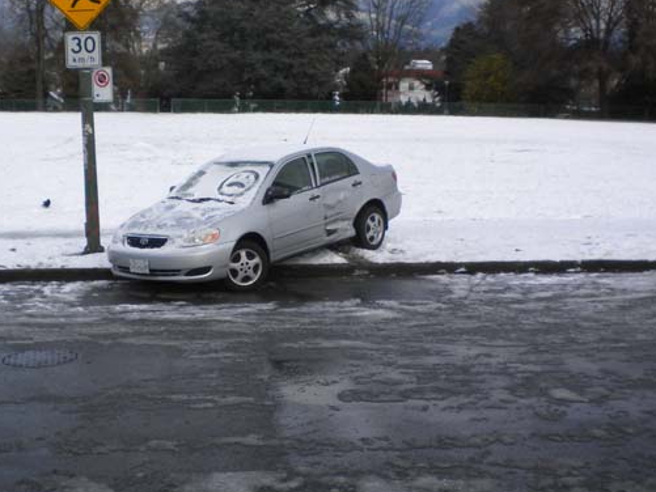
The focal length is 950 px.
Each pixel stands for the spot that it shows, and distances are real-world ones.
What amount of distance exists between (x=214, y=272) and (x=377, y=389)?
4.38 m

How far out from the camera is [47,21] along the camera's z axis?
7642cm

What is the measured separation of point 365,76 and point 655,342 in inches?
2829

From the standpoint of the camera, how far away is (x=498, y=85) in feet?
248

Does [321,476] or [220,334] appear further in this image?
[220,334]

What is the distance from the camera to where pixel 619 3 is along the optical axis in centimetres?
6798

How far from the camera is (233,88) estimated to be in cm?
6244

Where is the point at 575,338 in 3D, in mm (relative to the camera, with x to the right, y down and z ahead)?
(2305, 862, 8977)

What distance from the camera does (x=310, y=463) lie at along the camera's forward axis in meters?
5.61

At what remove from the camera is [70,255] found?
13360mm

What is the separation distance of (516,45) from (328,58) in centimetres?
1592

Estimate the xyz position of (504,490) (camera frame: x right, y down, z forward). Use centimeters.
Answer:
(97, 134, 525)

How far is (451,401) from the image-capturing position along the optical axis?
691 centimetres

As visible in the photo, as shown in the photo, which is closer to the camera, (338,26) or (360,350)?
(360,350)

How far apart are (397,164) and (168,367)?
20361 mm

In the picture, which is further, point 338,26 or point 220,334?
point 338,26

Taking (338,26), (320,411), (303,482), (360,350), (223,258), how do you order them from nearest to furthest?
(303,482), (320,411), (360,350), (223,258), (338,26)

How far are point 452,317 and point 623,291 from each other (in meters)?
2.80

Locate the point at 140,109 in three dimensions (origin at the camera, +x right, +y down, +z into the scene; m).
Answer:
(-10.81, -7.89, 54.52)

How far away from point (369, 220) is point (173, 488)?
8823 millimetres

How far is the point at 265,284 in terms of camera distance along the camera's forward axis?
39.4 feet

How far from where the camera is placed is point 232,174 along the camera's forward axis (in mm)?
12504

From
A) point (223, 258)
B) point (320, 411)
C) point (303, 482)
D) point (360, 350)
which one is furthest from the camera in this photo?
point (223, 258)
